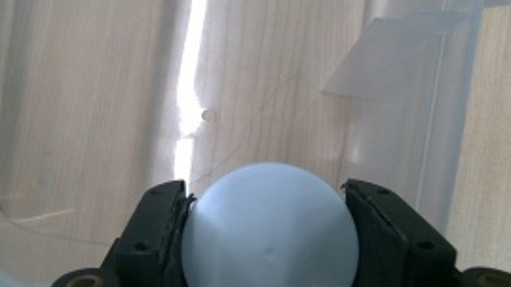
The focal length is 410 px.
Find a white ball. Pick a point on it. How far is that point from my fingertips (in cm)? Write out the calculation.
Where the fingertips would meet: pixel (259, 217), depth ≈ 11.4 cm
White ball: pixel (270, 238), depth ≈ 8.6 cm
Ahead = object depth − fingertip depth = 8.6 − 11.4 = -2.8 cm
Right of the fingertips ≈ 0.0 cm
Down from the fingertips ≈ 0.3 cm
Distance = √(ahead² + right² + down²) = √((-2.8)² + 0.0² + 0.3²) = 2.8 cm
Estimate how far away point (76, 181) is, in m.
0.210
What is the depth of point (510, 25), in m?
0.194
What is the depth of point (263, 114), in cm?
20.3
